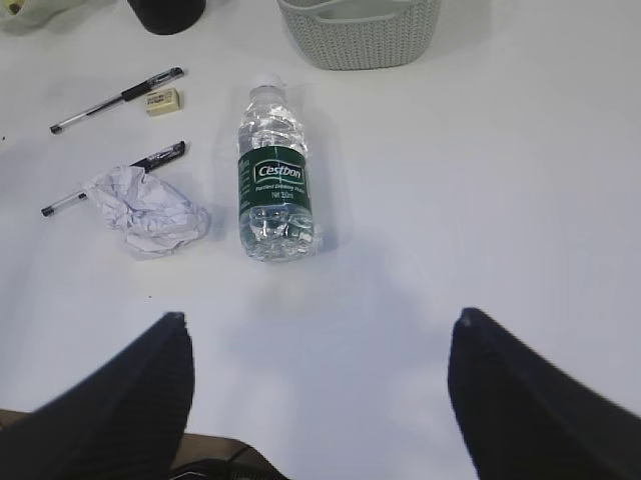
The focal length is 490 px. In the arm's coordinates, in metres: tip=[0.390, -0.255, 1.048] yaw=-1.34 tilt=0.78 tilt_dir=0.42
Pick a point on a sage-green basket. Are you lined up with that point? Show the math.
Sage-green basket: pixel (342, 34)
Going straight down, the gripper lands at: (376, 368)
Error right in the image ≈ -0.016 m
Error up in the image ≈ 0.279 m
Image right, in the arm's axes = (cos(yaw), sin(yaw)) = (cos(-1.34), sin(-1.34)) = (0.229, -0.973)
Image up, in the arm's axes = (-sin(yaw), cos(yaw)) = (0.973, 0.229)
Move = error right · image right + error up · image up = -0.016 · (0.229, -0.973) + 0.279 · (0.973, 0.229) = (0.268, 0.079) m
Goal = tip + move = (0.390, -0.255) + (0.268, 0.079) = (0.658, -0.176) m
Distance to move = √(0.268² + 0.079²) = 0.279 m
Lined up (within 0.02 m)? 0.279 ≥ 0.02, so no
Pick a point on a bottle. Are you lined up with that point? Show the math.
Bottle: pixel (276, 222)
Going straight down, the gripper lands at: (376, 368)
Error right in the image ≈ -0.069 m
Error up in the image ≈ 0.107 m
Image right, in the arm's axes = (cos(yaw), sin(yaw)) = (cos(-1.34), sin(-1.34)) = (0.229, -0.973)
Image up, in the arm's axes = (-sin(yaw), cos(yaw)) = (0.973, 0.229)
Move = error right · image right + error up · image up = -0.069 · (0.229, -0.973) + 0.107 · (0.973, 0.229) = (0.088, 0.092) m
Goal = tip + move = (0.390, -0.255) + (0.088, 0.092) = (0.478, -0.163) m
Distance to move = √(0.088² + 0.092²) = 0.127 m
Lined up (within 0.02 m)? 0.127 ≥ 0.02, so no
